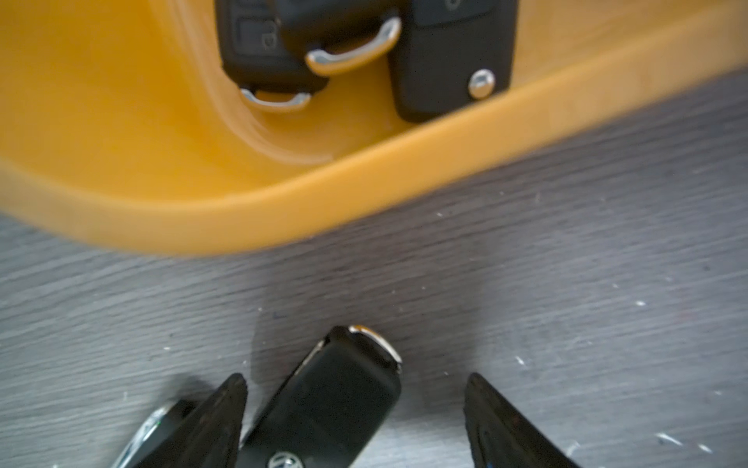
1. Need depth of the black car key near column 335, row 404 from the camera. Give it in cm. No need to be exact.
8cm
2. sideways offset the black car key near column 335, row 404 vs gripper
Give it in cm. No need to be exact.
1cm left
